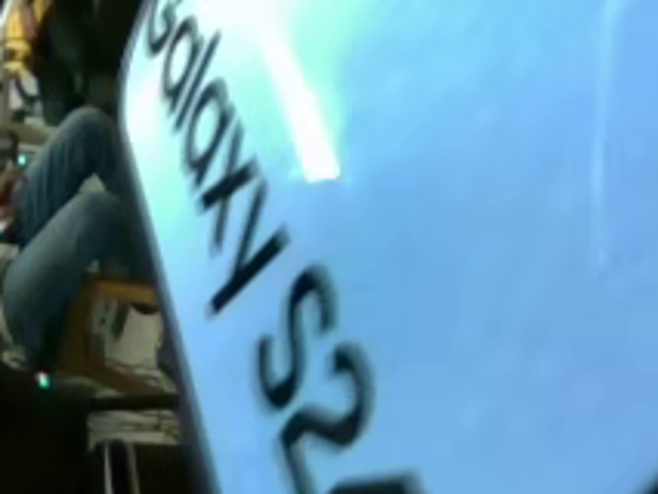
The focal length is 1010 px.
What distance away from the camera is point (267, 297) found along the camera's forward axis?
6.2 cm

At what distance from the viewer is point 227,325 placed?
6.6 centimetres

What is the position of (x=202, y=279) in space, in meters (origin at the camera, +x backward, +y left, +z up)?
(-0.071, 0.009, -0.002)

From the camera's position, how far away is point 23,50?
9.456 ft

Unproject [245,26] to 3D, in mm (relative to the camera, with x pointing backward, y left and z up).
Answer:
(-73, 6, 16)

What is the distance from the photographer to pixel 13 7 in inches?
114.84

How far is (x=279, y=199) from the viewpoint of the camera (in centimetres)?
6.3

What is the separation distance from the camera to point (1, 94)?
2326mm

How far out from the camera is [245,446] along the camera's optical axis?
0.196 ft

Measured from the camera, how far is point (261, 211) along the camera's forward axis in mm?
65

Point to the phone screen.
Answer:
(588,149)
